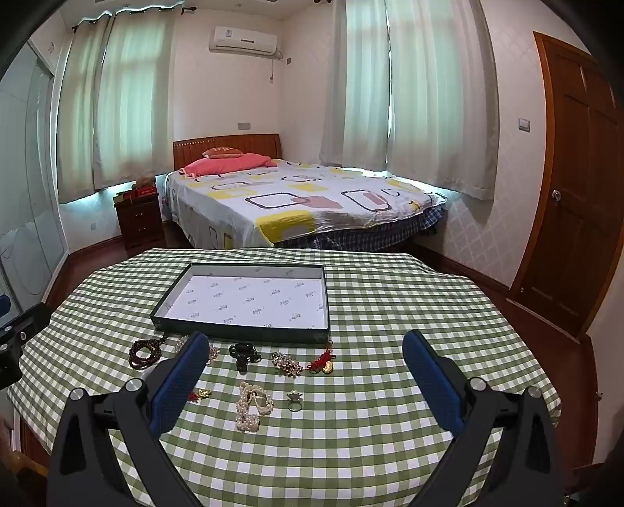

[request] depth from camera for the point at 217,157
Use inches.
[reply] 83
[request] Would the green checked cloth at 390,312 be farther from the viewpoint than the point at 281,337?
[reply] yes
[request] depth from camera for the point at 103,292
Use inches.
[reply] 19
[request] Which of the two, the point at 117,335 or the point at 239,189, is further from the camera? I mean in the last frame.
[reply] point at 239,189
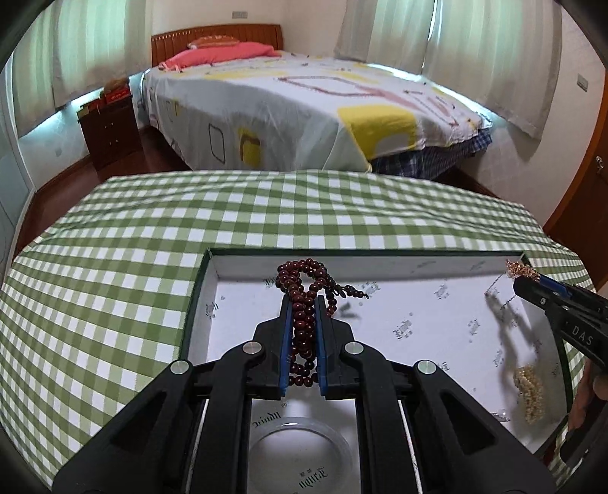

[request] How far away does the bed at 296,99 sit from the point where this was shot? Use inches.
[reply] 13
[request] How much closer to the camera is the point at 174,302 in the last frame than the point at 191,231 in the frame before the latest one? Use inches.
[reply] 50
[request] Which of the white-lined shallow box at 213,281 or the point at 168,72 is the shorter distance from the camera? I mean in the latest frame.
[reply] white-lined shallow box at 213,281
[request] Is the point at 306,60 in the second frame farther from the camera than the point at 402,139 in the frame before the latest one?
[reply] no
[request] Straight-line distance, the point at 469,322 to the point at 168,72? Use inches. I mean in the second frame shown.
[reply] 71
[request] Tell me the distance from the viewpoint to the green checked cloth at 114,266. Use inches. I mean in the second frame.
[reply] 7
